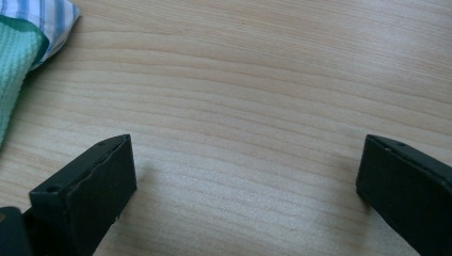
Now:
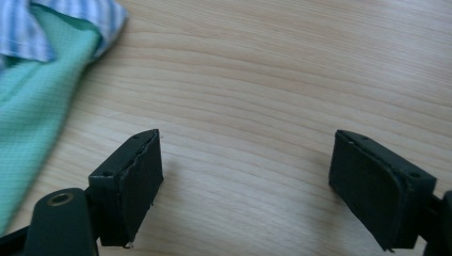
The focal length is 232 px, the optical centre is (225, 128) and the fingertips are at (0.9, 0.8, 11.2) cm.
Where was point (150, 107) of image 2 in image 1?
[107, 114]
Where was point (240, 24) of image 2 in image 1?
[204, 18]
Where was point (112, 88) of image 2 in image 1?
[63, 95]
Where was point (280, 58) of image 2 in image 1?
[248, 53]
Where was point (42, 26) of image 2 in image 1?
out of view
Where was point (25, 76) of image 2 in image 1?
out of view
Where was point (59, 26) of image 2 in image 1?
out of view
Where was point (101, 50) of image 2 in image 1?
[47, 54]
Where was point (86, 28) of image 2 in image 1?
[26, 30]
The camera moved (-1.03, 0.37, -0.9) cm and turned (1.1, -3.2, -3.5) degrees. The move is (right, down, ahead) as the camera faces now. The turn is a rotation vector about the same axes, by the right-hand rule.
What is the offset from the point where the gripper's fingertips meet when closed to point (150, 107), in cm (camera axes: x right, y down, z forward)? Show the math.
Same point in image 1: (107, 114)
Lens distortion: small
Without the rotation = (107, 114) rotated by (-1.1, 3.2, 3.5) degrees = (124, 112)
Disparity in x = 124 - 150 = -26 px
Pixels from centre = 124 - 225 = -101 px
Depth = (focal length * move right - pixels from centre * move ahead) / disparity = (232 * (-1.03) - (-101) * (-0.9)) / (-26) = (-238.96 - 90.9) / (-26) = -329.86 / (-26) = 12.7 cm
Right of the camera = (x - centre x) * depth / focal length = (150 - 225) * 12.7 / 232 = -4.1 cm
Down from the camera = (y - centre y) * depth / focal length = (107 - 128) * 12.7 / 232 = -1.1 cm
Offset = (right, down, depth) - fingertips = (-4.1, -1.1, 12.7) - (0.9, 0.8, 11.2) = (-5.0, -1.9, 1.5) cm
Would closing now pinch that exact spot? no
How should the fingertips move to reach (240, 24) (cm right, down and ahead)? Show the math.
Same point in image 1: (204, 18)
Lens distortion: small
Without the rotation = (204, 18) rotated by (-1.1, 3.2, 3.5) degrees = (224, 23)
Disparity in x = 224 - 240 = -16 px
Pixels from centre = 224 - 225 = -1 px
Depth = (focal length * move right - pixels from centre * move ahead) / disparity = (232 * (-1.03) - (-1) * (-0.9)) / (-16) = (-238.96 - 0.9) / (-16) = -239.86 / (-16) = 15.0 cm
Right of the camera = (x - centre x) * depth / focal length = (240 - 225) * 15.0 / 232 = 1.0 cm
Down from the camera = (y - centre y) * depth / focal length = (24 - 128) * 15.0 / 232 = -6.7 cm
Offset = (right, down, depth) - fingertips = (1.0, -6.7, 15.0) - (0.9, 0.8, 11.2) = (0.1, -7.5, 3.8) cm
Would closing now pinch that exact spot? no
